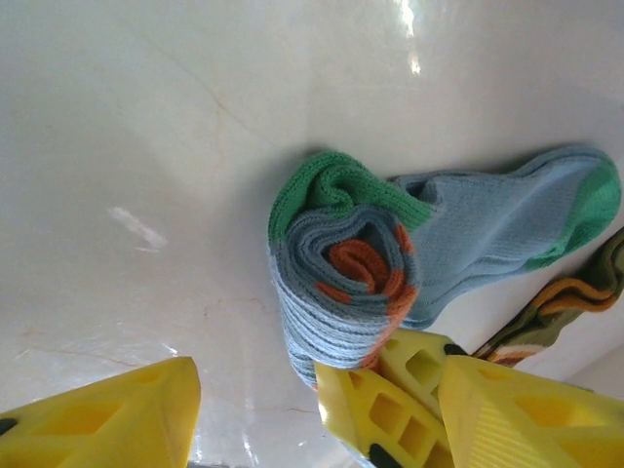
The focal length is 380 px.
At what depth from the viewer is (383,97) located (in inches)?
4.25

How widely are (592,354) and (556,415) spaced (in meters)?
0.695

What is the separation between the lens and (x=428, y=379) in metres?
0.140

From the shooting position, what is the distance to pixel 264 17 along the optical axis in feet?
0.266

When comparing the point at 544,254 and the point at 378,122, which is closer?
the point at 378,122

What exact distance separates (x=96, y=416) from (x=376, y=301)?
0.232 feet

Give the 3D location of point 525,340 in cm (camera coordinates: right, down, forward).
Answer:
(17.5, 8.9, 31.4)

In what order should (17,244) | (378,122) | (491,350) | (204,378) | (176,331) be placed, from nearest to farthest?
(17,244) → (378,122) → (176,331) → (204,378) → (491,350)

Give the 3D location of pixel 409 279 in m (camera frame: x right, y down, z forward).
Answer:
(0.028, 0.013, 0.112)

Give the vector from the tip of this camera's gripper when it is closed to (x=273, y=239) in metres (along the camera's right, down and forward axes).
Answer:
(-0.013, -0.033, 0.015)

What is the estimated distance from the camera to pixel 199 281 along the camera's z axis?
12.6 centimetres

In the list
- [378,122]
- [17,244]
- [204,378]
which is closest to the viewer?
[17,244]

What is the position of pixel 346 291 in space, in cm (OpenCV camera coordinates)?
(1.0, 1.6, 10.8)

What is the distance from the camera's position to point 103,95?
0.078 meters

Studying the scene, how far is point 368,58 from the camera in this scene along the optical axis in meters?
0.098

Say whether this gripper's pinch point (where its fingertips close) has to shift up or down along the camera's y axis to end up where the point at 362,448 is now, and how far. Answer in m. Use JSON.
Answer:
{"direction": "down", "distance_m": 0.036}

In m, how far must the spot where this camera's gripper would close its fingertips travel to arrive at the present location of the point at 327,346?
0.025

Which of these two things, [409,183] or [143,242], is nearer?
[143,242]

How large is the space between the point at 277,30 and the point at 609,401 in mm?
97

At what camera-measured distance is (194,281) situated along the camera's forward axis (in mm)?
125

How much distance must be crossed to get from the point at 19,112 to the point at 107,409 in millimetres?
60

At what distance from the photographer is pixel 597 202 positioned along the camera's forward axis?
184mm

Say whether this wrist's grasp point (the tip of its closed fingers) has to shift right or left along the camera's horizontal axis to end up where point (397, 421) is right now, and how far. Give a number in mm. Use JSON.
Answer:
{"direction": "right", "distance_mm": 28}

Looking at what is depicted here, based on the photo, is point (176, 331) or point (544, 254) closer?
point (176, 331)

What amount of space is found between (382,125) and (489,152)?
5.6 cm

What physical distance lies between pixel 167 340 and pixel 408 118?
11.3cm

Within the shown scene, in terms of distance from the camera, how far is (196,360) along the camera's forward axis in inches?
6.15
